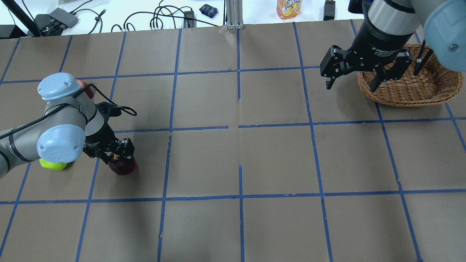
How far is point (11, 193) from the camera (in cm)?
83.2
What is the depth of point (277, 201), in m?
0.775
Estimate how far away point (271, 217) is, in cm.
75.5
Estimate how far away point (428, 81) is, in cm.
90.0
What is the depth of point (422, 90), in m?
0.890
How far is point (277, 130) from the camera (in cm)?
87.1
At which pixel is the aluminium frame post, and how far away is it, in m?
(235, 20), 1.027 m
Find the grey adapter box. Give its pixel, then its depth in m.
(69, 19), 1.228 m
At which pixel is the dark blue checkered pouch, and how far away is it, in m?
(209, 11), 1.206 m
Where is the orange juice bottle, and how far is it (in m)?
(286, 9), 1.143 m
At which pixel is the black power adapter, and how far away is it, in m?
(329, 6), 1.161 m
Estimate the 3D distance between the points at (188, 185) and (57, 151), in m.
0.399
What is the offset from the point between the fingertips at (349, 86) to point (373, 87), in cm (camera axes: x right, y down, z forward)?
4.3, 0.5, -1.4
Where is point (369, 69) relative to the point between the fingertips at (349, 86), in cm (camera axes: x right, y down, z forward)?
0.5, -2.0, -7.0
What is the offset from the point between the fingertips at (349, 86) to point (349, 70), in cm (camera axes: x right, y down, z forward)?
-3.2, -1.8, -6.9
